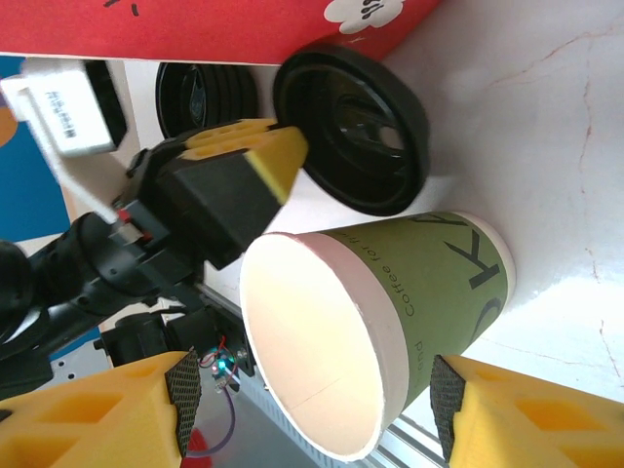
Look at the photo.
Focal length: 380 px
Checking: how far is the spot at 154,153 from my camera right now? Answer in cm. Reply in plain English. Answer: Approximately 20.8 centimeters.
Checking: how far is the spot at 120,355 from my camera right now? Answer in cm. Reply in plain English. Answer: Approximately 43.1 centimeters.
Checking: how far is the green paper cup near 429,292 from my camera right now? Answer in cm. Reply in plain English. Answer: Approximately 13.6 centimeters.
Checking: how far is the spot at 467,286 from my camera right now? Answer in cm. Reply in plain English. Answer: Approximately 15.2 centimeters.
